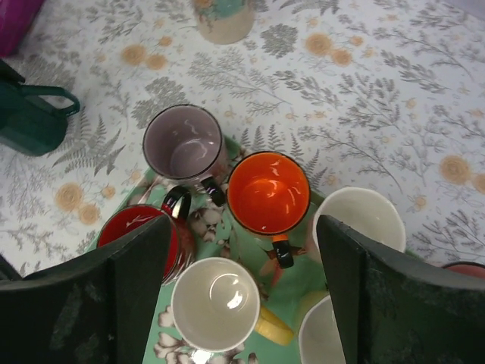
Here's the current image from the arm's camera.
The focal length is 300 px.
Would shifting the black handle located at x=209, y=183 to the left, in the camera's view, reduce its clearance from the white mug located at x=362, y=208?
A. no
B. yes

A

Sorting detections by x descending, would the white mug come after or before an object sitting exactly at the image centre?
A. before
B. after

A

